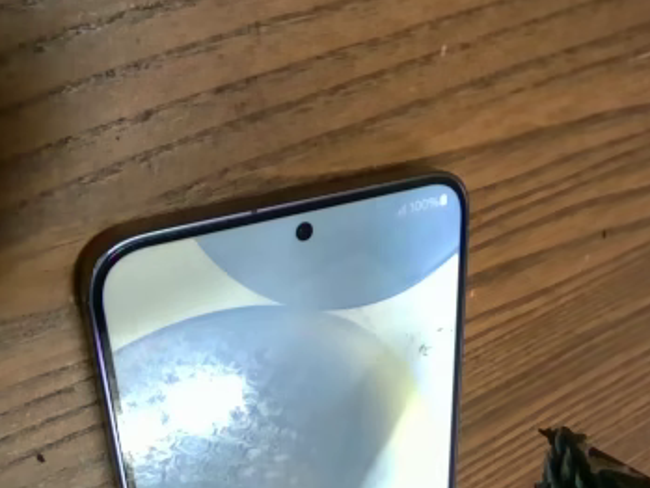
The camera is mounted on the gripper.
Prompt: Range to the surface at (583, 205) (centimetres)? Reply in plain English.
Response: Along the camera's viewing axis, the surface at (583, 205) is 16.0 centimetres out.

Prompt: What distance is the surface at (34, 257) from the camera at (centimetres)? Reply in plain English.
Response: The photo places the surface at (34, 257) at a depth of 8.9 centimetres.

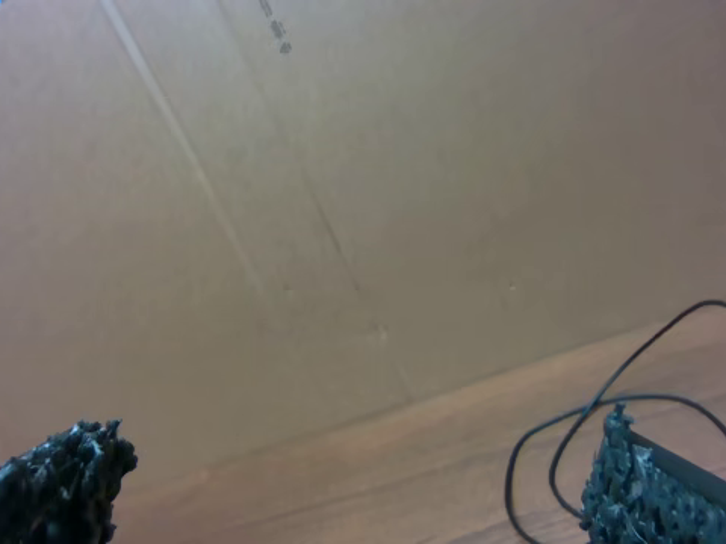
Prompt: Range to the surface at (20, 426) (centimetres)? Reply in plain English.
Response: Along the camera's viewing axis, the surface at (20, 426) is 89.1 centimetres out.

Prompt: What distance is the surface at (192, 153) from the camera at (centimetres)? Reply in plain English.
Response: The photo places the surface at (192, 153) at a depth of 67.9 centimetres.

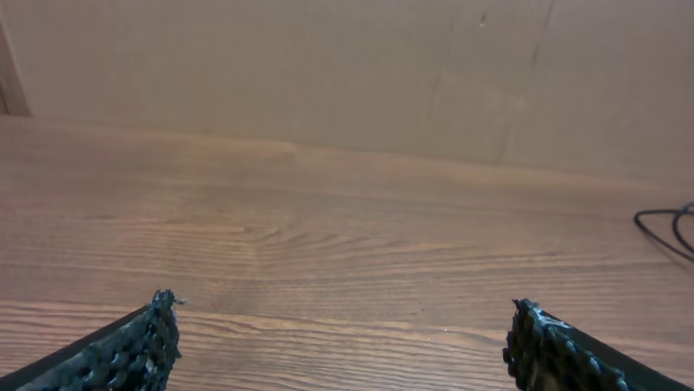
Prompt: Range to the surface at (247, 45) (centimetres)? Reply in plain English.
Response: Along the camera's viewing axis, the surface at (247, 45) is 54.4 centimetres out.

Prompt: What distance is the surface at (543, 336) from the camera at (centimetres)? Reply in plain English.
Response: The photo places the surface at (543, 336) at a depth of 8.1 centimetres.

